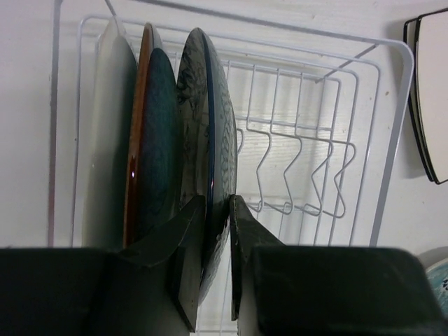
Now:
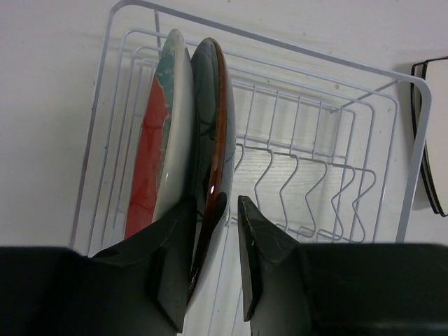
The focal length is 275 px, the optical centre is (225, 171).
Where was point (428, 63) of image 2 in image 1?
[422, 18]
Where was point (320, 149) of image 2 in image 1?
[304, 122]
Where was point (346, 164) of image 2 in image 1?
[330, 136]
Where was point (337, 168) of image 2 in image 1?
[324, 140]
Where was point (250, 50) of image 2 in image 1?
[223, 23]
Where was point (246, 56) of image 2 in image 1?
[219, 29]
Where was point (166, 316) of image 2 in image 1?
on the gripper
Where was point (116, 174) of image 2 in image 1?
hidden
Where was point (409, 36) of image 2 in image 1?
out of view
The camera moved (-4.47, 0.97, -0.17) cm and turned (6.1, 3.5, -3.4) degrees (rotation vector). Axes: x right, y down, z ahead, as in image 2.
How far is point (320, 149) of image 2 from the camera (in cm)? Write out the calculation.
Same point in image 1: (304, 122)
Lens distortion: small
Corrected for the turn = (304, 122) rotated by (-6.1, -3.5, 3.4) degrees = (287, 156)
Parallax in x = 287 - 320 = -33 px
Pixels from centre = 287 - 225 = 62 px
Depth = (focal length * move right - pixels from centre * move ahead) / parallax = (275 * (-4.47) - 62 * (-0.17)) / (-33) = (-1229.25 - (-10.54)) / (-33) = -1218.71 / (-33) = 36.9 cm
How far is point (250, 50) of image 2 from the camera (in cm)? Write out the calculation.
Same point in image 1: (223, 23)
Lens distortion: small
Corrected for the turn = (223, 23) rotated by (-6.1, -3.5, 3.4) degrees = (214, 58)
Parallax in x = 214 - 250 = -36 px
Pixels from centre = 214 - 225 = -11 px
Depth = (focal length * move right - pixels from centre * move ahead) / parallax = (275 * (-4.47) - (-11) * (-0.17)) / (-36) = (-1229.25 - 1.87) / (-36) = -1231.12 / (-36) = 34.2 cm
